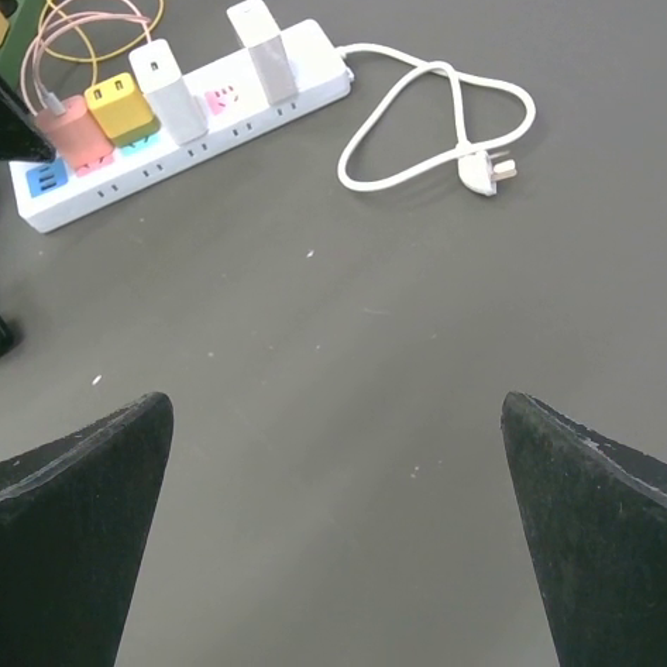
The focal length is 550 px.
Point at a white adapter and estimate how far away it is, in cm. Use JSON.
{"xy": [157, 71], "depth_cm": 41.4}
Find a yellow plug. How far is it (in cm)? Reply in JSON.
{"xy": [119, 106], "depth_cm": 43.1}
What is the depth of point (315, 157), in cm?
46.6
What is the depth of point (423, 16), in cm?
51.7
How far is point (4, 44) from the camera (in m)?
0.56
